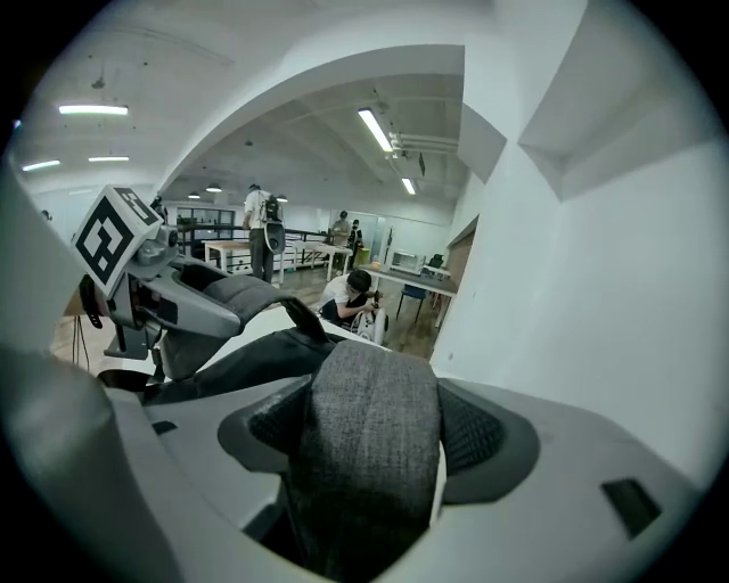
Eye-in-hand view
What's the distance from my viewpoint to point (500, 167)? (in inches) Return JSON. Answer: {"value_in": 16.6}
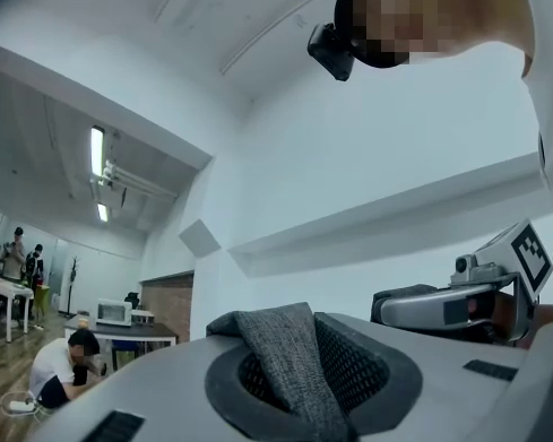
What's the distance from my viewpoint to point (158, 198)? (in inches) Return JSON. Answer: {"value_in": 121.7}
